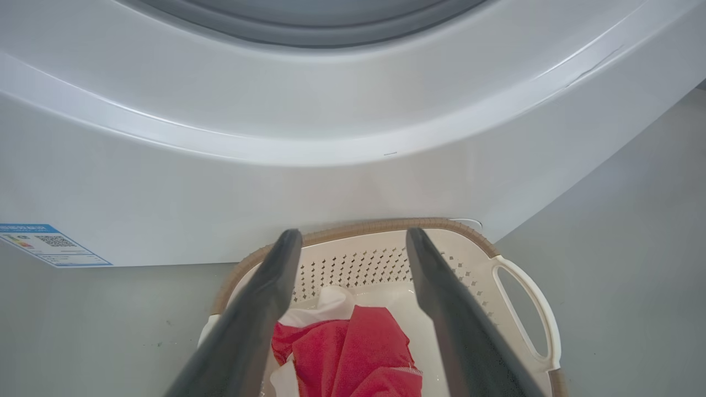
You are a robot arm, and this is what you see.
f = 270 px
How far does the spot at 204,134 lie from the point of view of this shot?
18.5 cm
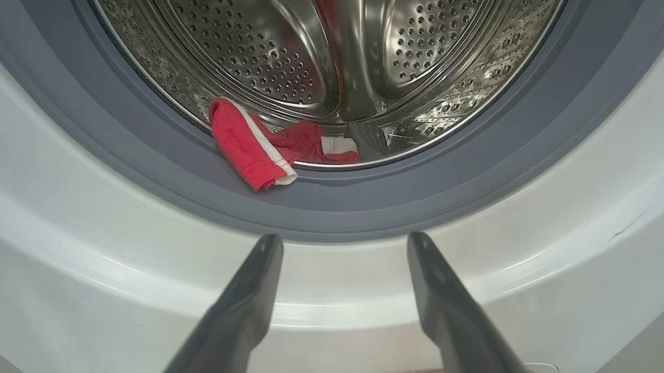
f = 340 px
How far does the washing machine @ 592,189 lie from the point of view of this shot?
22.3 cm
